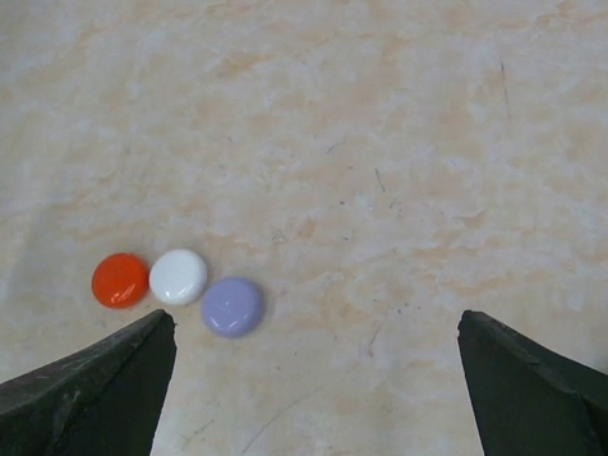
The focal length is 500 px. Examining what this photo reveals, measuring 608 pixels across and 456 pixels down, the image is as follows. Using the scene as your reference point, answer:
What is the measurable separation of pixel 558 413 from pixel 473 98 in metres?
0.418

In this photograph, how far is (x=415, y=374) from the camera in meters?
0.367

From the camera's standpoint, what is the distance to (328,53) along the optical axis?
513 mm

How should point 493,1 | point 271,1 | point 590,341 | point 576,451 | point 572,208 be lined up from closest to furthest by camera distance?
point 576,451
point 590,341
point 572,208
point 493,1
point 271,1

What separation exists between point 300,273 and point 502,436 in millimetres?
314

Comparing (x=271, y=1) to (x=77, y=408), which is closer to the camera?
(x=77, y=408)

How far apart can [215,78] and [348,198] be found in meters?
0.202

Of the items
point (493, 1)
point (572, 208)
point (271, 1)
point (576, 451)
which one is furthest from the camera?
point (271, 1)

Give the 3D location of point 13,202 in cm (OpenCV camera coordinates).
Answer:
(-28.8, -2.5, 51.3)

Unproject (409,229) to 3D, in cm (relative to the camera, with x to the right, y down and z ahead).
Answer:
(8.9, 0.1, 41.7)

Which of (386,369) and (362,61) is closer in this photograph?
(386,369)

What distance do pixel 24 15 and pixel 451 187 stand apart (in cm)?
55.1

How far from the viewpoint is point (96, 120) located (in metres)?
0.536

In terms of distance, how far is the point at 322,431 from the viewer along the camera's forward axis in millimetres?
364

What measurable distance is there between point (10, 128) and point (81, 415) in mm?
557

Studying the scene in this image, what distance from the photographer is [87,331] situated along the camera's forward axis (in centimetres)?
43.7

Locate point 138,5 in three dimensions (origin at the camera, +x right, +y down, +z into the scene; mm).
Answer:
(-190, -256, 598)

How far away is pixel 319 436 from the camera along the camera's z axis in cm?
36.3

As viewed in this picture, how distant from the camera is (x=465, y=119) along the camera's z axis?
450 mm

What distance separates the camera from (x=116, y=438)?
107 millimetres

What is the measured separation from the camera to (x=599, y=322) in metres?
0.355

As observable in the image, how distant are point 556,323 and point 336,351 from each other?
168mm
